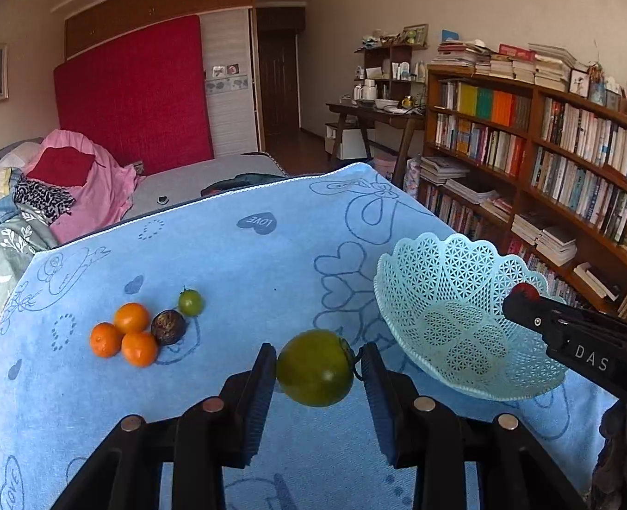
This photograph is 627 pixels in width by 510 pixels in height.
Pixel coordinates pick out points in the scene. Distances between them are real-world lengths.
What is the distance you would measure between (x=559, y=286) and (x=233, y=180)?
1.572m

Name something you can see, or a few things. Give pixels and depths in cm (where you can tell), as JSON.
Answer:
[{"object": "bookshelf", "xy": [553, 157]}, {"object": "blue towel", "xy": [239, 268], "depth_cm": 36.4}, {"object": "small green tomato", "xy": [191, 302], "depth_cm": 29.0}, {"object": "dark brown fruit", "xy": [168, 327], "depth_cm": 26.0}, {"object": "pale green lattice basket", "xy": [451, 292], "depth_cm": 30.4}]

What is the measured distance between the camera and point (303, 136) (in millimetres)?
4731

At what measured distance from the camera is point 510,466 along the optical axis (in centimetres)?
4.1

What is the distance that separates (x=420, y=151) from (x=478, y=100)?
28.24 inches

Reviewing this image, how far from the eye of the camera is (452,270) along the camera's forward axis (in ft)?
1.020

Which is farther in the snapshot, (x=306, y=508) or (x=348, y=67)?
(x=348, y=67)

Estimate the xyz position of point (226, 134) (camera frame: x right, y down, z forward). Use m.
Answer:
(-1.032, -1.460, 3.094)

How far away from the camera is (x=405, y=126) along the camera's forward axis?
1696mm

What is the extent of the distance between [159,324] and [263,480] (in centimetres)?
18.6

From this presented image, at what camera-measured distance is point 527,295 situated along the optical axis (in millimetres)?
156

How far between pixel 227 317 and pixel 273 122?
5592 mm

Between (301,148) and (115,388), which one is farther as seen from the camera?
(301,148)

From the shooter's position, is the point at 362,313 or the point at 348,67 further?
the point at 348,67

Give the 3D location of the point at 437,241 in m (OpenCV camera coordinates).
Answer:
(0.145, -0.018, 0.311)

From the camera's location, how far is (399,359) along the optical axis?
24.5cm

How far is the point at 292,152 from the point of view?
375.6 cm

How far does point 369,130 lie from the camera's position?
9.265 ft
